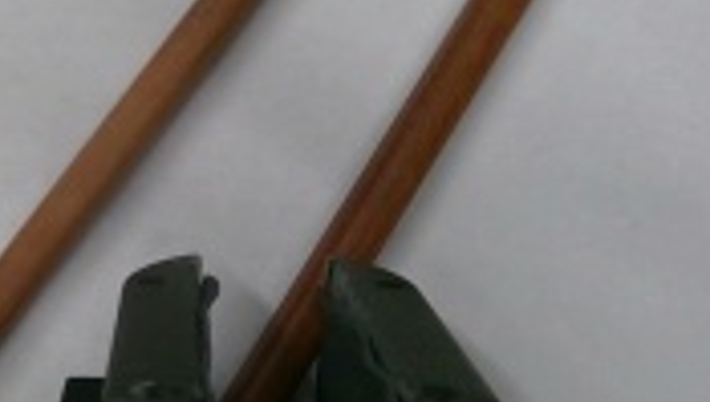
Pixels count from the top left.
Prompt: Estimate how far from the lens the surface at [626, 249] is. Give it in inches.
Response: 5 in

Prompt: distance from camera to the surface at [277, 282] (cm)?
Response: 11 cm

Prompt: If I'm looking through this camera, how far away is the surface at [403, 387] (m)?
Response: 0.07 m

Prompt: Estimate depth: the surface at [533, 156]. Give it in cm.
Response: 13 cm

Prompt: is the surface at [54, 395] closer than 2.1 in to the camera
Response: No

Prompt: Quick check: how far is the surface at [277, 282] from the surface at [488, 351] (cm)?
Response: 3 cm

